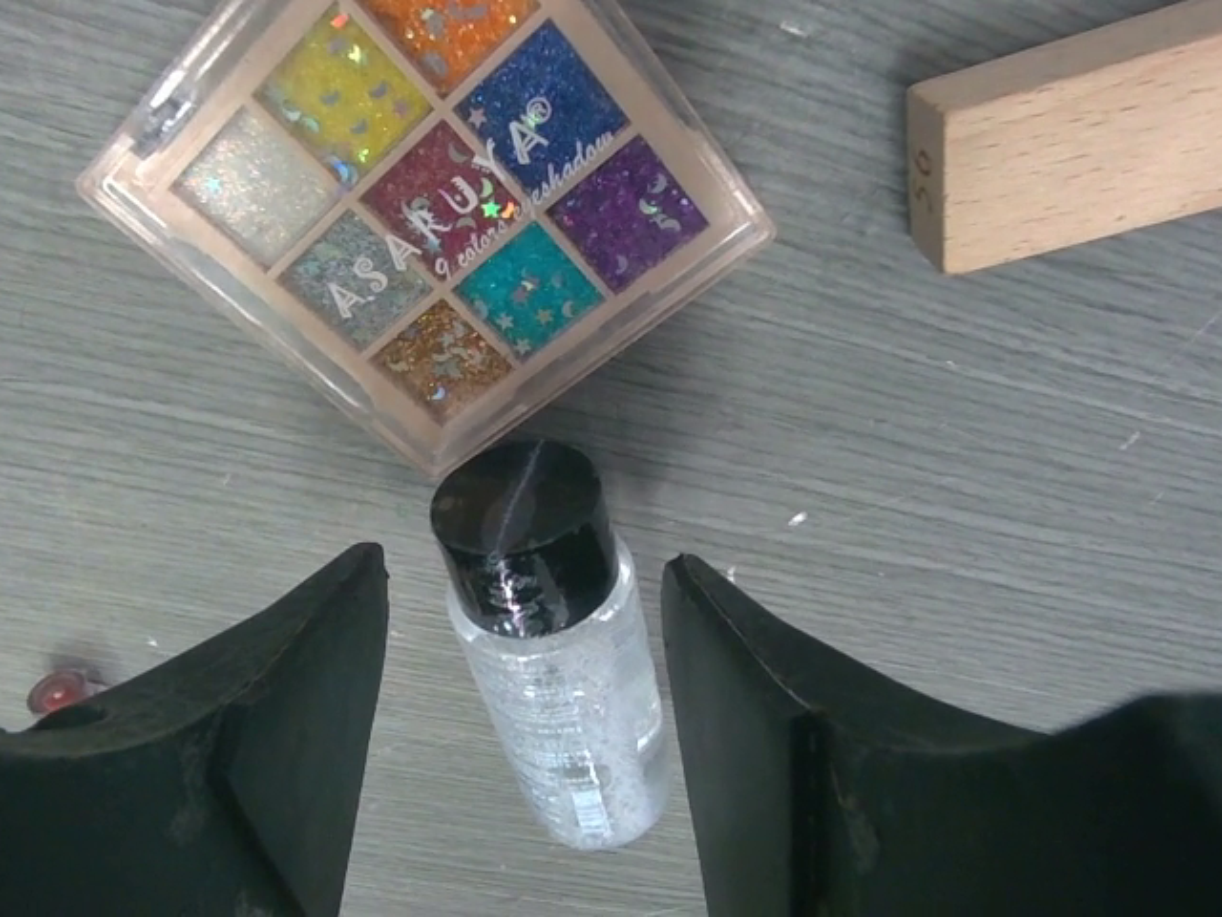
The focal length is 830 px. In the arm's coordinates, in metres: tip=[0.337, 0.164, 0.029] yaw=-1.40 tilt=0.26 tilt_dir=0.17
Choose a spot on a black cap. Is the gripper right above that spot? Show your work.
Black cap: at (516, 507)
Going straight down, the gripper lands at: (521, 568)
Gap right in the picture ≈ -0.001 m
Gap up in the picture ≈ 0.017 m
Picture right, in the arm's axes = (cos(yaw), sin(yaw)) = (cos(-1.40), sin(-1.40)) = (0.170, -0.985)
Picture up, in the arm's axes = (-sin(yaw), cos(yaw)) = (0.985, 0.170)
Move = gap right · picture right + gap up · picture up = -0.001 · (0.170, -0.985) + 0.017 · (0.985, 0.170) = (0.017, 0.004) m
Target = tip + move = (0.337, 0.164) + (0.017, 0.004) = (0.354, 0.168) m
Distance to move = √(0.017² + 0.004²) = 0.017 m
Lined up (within 0.02 m)? 0.017 < 0.02, so yes
